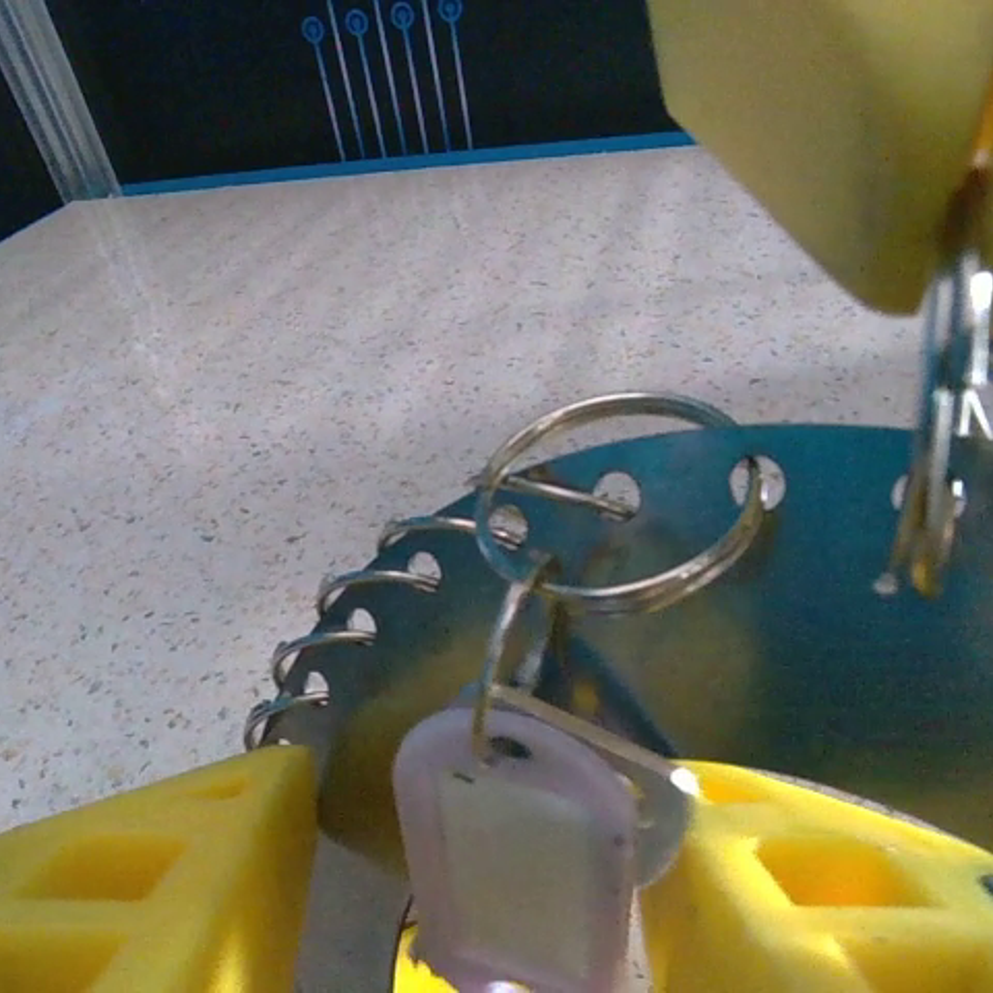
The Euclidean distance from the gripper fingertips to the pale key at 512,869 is 3 cm.
